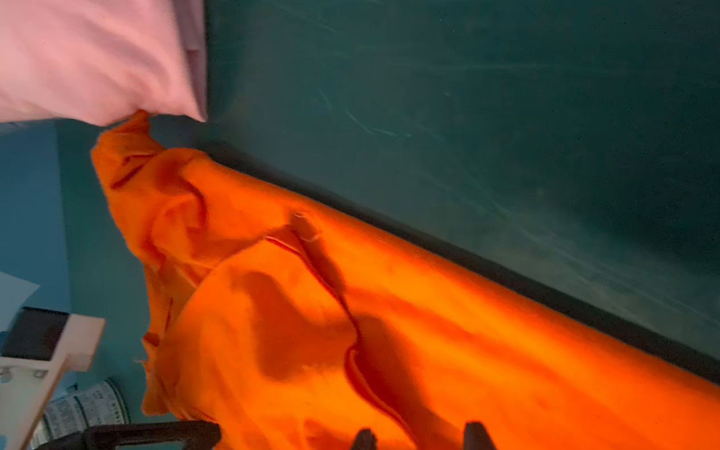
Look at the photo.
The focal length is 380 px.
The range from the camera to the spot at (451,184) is 15.0 cm.
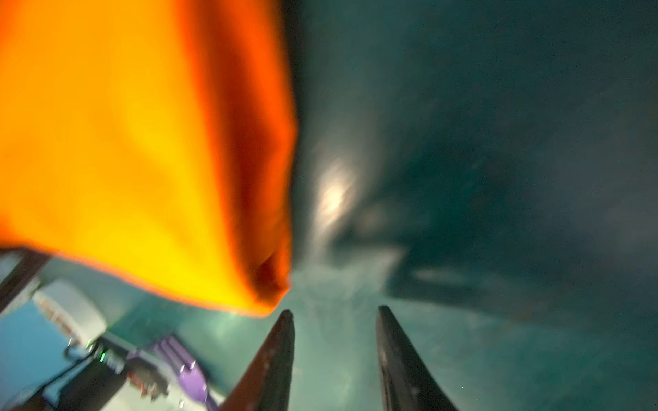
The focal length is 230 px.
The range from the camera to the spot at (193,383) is 25.6 cm.
